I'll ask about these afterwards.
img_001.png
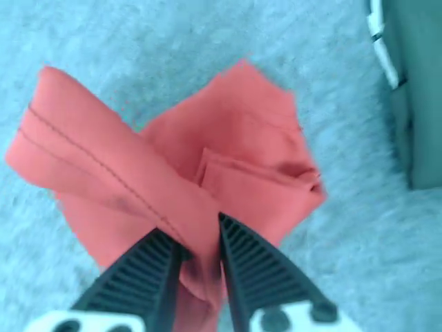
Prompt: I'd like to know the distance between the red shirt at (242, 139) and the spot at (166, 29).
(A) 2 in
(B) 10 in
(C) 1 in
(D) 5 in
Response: D

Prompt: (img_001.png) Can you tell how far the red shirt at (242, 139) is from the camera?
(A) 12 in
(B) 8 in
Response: B

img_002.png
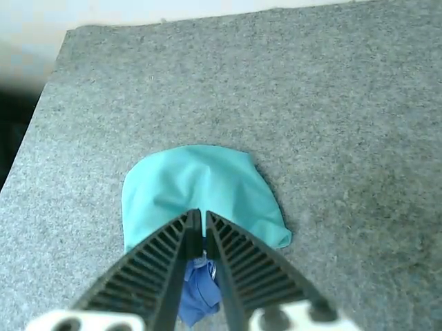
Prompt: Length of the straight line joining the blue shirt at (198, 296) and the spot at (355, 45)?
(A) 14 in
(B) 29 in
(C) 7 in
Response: A

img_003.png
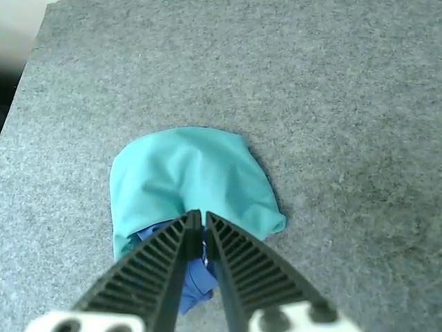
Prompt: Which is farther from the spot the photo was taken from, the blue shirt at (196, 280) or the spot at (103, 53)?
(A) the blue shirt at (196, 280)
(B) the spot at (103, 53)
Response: B

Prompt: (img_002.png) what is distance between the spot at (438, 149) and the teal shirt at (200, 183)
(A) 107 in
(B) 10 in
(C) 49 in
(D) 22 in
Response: B

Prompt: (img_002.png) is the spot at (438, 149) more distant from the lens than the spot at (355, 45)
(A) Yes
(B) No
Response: B

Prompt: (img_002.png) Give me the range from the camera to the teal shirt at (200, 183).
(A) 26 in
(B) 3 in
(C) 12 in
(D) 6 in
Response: C

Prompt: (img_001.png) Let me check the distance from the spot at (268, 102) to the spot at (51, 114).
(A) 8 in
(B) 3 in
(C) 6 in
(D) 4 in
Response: C

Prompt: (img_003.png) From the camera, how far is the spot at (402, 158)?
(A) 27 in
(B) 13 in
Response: B

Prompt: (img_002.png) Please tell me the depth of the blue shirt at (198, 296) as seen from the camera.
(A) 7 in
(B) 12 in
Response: B

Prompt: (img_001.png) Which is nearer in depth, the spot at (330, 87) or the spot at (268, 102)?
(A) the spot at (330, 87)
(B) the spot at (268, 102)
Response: B

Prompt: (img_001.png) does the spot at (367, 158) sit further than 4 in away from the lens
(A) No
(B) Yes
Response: B

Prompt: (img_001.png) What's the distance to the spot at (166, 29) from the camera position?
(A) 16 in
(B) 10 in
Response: B

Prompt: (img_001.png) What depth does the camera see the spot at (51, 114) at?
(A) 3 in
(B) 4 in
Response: B

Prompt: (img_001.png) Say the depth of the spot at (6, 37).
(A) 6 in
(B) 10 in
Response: B

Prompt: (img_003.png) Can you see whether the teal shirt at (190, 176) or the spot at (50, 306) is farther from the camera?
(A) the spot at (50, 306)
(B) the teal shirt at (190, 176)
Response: A

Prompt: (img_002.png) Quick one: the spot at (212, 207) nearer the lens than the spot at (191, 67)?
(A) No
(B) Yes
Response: B

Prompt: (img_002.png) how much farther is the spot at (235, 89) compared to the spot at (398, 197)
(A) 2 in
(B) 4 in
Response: B

